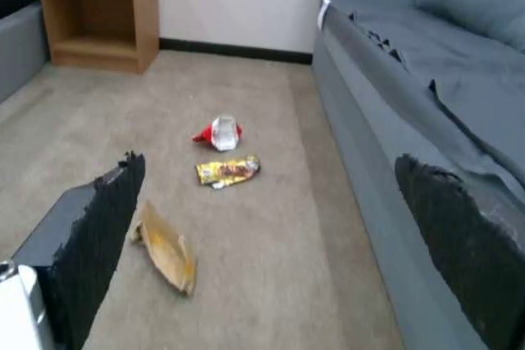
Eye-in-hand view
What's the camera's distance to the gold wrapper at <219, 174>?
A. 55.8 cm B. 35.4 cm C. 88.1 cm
C
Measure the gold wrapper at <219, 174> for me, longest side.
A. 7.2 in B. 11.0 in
A
